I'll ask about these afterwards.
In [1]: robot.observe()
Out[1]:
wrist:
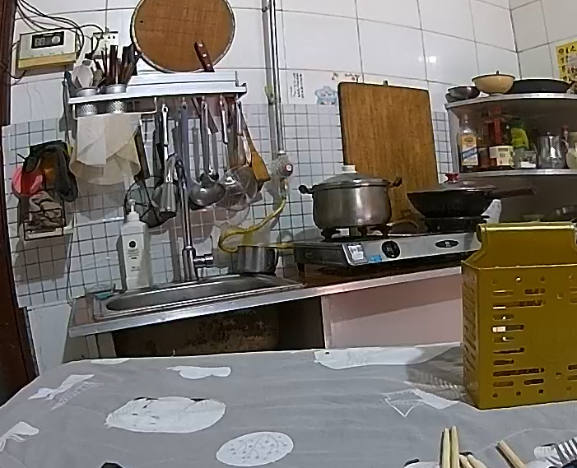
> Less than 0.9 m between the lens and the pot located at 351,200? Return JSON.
{"result": false}
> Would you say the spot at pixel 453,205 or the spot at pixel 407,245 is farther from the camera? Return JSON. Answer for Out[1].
{"result": "spot at pixel 453,205"}
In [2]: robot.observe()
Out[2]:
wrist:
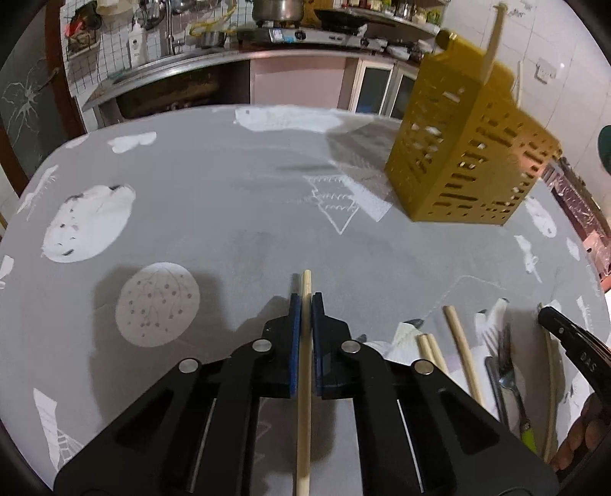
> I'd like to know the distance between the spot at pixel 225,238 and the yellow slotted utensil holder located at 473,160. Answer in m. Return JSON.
{"result_m": 0.19}
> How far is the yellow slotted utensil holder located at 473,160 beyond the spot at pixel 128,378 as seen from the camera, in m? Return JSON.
{"result_m": 0.05}
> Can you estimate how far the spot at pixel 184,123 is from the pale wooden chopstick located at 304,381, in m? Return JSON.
{"result_m": 0.30}
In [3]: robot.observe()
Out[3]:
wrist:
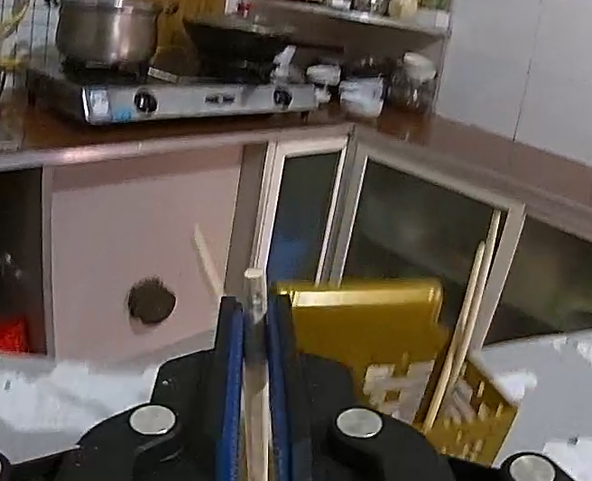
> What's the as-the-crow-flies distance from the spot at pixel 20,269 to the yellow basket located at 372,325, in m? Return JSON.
{"result_m": 1.01}
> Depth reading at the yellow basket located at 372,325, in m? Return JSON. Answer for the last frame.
{"result_m": 0.32}
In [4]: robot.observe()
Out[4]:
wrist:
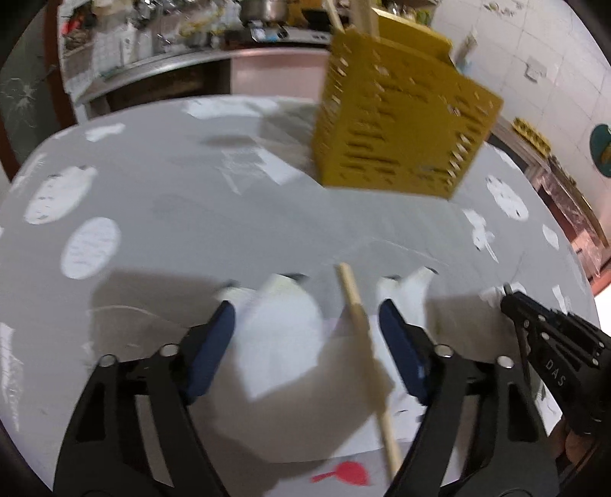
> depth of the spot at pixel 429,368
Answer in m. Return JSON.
{"result_m": 0.07}
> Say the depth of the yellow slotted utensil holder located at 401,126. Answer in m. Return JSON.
{"result_m": 0.15}
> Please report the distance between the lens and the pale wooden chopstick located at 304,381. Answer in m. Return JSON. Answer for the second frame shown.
{"result_m": 0.10}
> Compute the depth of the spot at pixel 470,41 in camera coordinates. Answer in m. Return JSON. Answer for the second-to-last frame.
{"result_m": 1.84}
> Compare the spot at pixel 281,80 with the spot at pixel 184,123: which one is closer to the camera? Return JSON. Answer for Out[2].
{"result": "spot at pixel 184,123"}
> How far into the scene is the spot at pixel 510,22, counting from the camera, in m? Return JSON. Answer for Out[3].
{"result_m": 1.72}
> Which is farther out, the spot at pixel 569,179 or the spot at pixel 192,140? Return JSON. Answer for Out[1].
{"result": "spot at pixel 569,179"}
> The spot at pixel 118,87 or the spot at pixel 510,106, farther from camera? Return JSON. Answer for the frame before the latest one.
{"result": "spot at pixel 510,106"}
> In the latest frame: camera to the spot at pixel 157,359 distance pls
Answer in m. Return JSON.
{"result_m": 0.06}
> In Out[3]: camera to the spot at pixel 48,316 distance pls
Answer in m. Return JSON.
{"result_m": 1.09}
